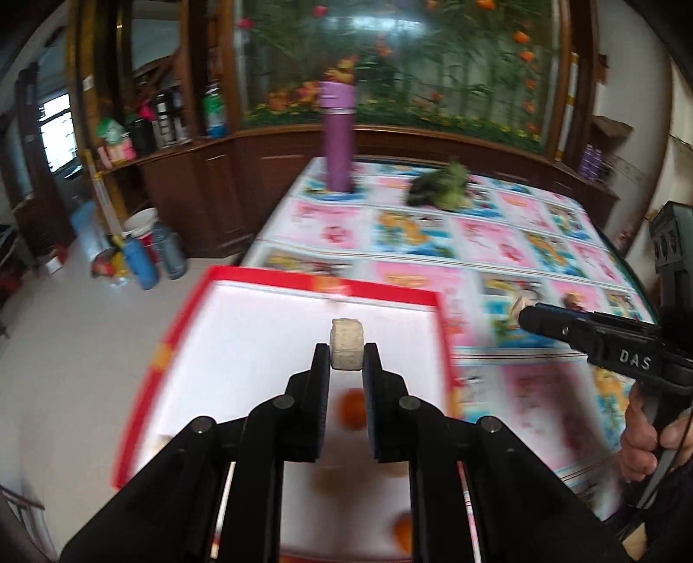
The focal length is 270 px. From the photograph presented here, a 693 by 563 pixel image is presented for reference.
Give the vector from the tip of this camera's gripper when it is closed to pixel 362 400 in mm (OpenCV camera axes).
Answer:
(14, 46, 43)

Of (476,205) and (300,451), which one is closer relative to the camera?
(300,451)

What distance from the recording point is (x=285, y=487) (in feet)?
0.481

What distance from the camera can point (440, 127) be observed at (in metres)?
1.077

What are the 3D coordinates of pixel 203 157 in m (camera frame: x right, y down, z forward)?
(-0.694, -0.635, 1.080)

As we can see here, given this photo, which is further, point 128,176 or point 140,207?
point 140,207

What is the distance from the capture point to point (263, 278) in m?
0.275

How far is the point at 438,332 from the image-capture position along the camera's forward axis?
0.249 m

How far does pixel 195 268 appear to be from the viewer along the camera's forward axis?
142.5 centimetres

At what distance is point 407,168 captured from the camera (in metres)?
0.585

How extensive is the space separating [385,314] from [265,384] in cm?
13.8

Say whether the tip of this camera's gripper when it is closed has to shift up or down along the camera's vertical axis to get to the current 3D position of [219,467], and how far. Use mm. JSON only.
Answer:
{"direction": "down", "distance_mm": 18}

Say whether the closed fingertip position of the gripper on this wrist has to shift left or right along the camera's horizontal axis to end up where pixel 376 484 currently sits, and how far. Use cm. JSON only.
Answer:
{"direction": "right", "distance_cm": 2.4}

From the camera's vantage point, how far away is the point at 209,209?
4.185ft

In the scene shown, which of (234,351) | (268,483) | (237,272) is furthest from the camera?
(237,272)

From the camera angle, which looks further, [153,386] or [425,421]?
[153,386]

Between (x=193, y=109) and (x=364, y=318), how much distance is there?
1.415 m

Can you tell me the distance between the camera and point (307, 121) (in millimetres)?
1096

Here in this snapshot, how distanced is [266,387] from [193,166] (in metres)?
1.288

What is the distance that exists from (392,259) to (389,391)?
273mm

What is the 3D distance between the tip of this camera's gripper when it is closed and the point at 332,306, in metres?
0.146

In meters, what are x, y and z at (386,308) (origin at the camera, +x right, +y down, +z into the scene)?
(0.045, 0.024, 0.277)

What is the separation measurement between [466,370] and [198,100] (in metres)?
1.544

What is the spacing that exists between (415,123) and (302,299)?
1203 millimetres

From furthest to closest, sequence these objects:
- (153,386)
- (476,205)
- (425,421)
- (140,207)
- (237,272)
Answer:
1. (140,207)
2. (476,205)
3. (237,272)
4. (153,386)
5. (425,421)

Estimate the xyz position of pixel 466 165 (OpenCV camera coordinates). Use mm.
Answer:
(612, -598, 1129)

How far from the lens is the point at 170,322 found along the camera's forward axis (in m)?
1.135
